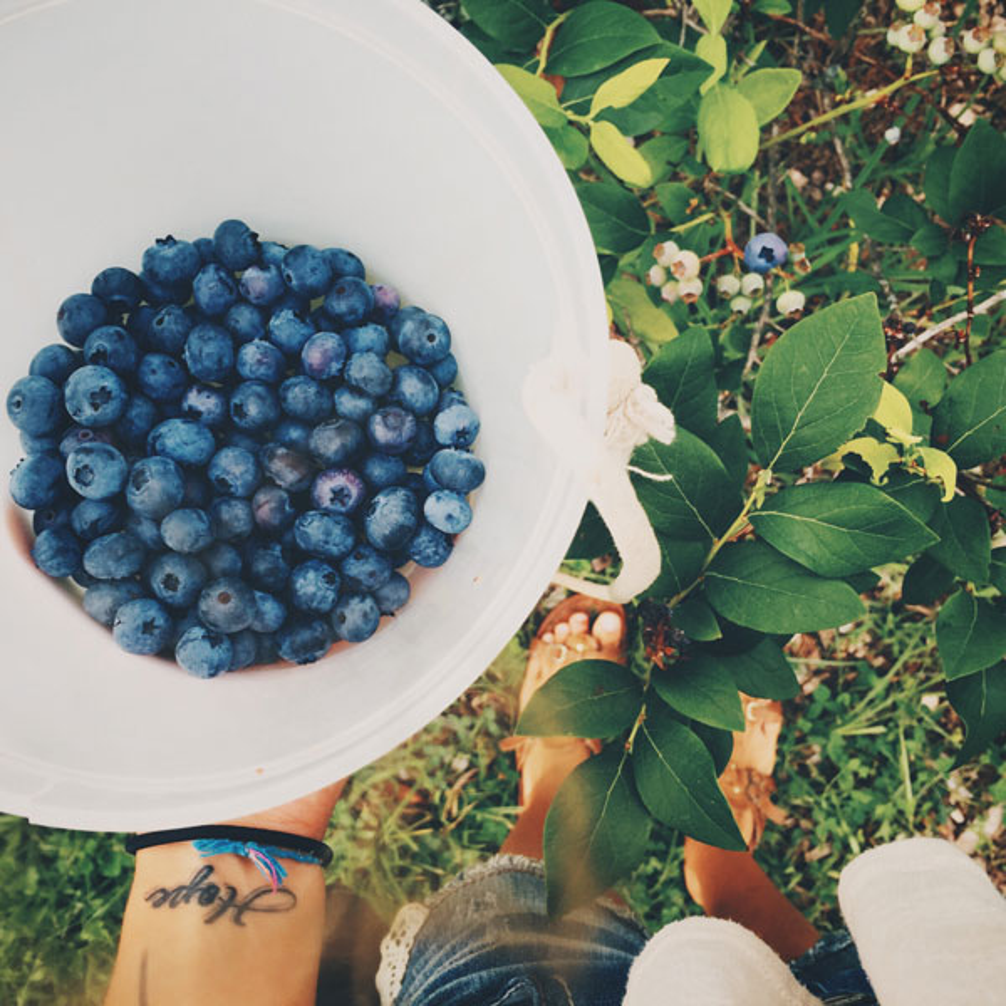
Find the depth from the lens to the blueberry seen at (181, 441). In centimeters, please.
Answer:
about 35.6 cm
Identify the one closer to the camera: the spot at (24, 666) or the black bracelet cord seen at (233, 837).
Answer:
the spot at (24, 666)
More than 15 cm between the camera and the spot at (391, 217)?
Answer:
yes
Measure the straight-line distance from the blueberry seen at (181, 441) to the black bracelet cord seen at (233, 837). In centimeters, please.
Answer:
about 12.9 cm
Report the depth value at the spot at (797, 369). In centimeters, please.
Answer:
about 30.3 cm
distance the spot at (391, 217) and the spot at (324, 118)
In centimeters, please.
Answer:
about 3.2 cm
